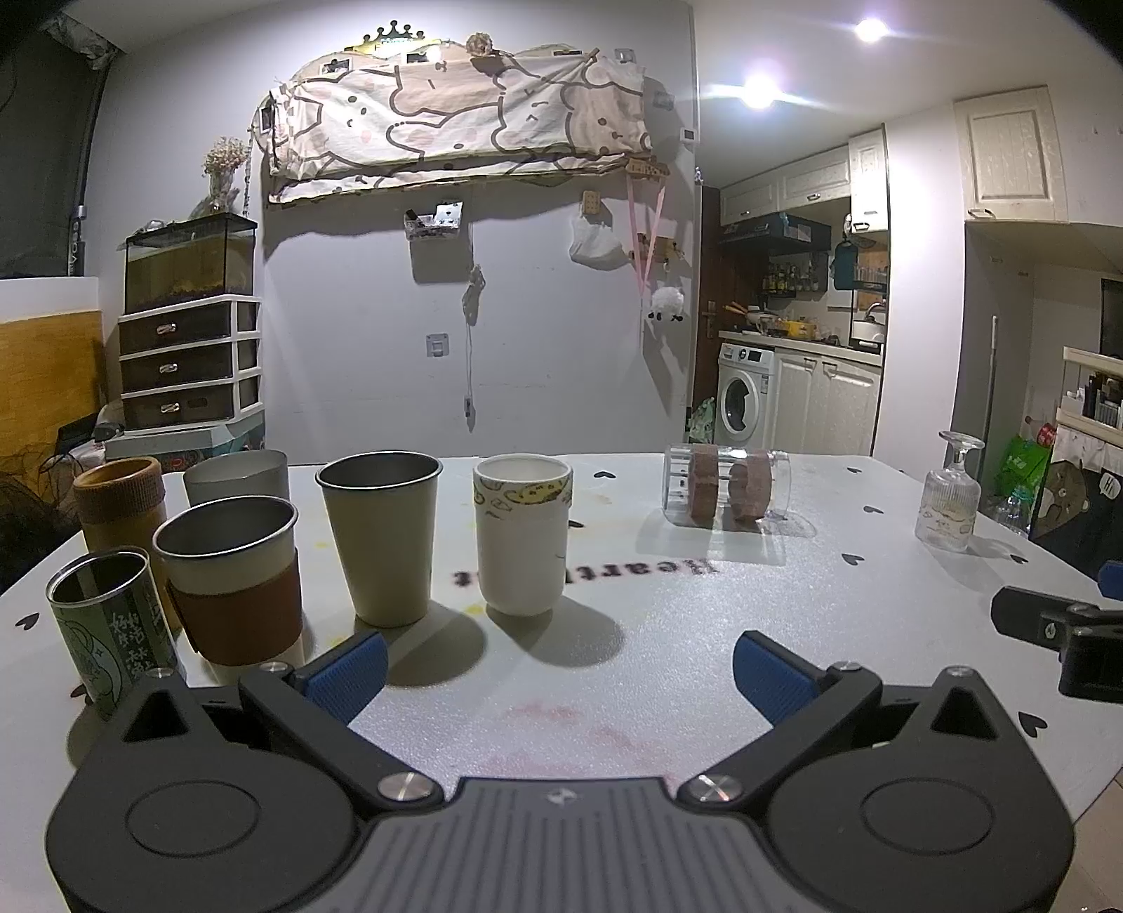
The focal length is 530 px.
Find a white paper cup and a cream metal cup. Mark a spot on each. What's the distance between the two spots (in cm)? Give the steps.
White paper cup: at (521, 533), depth: about 31.3 cm
Cream metal cup: at (382, 537), depth: about 29.6 cm
Offset in the image plane: about 8.1 cm
Depth offset = 31.3 - 29.6 = 1.7 cm
Distance = sqrt(offset in the image plane^2 + depth offset^2) = sqrt(8.1^2 + 1.7^2) = 8.3 cm
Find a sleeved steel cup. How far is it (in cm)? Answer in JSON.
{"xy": [231, 580], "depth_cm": 20.3}
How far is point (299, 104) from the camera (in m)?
0.855
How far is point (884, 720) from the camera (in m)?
0.080
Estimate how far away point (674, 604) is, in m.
0.366
